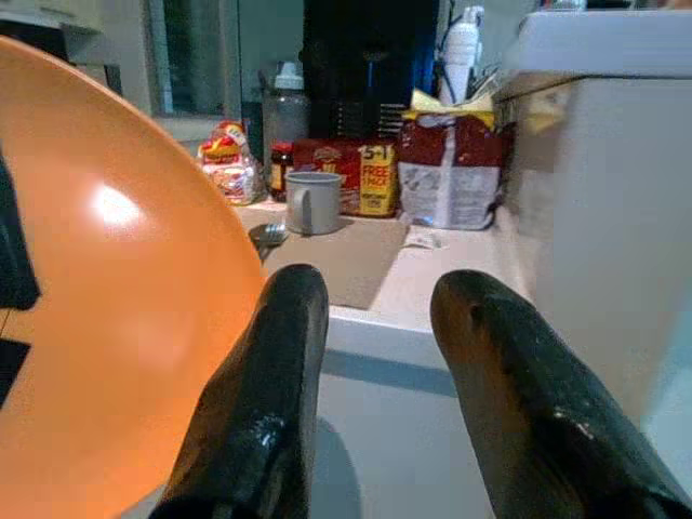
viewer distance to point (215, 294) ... 24.5 cm
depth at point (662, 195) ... 26.5 cm
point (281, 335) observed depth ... 6.8 cm
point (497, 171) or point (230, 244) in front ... Point (230, 244)
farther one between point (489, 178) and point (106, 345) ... Point (489, 178)
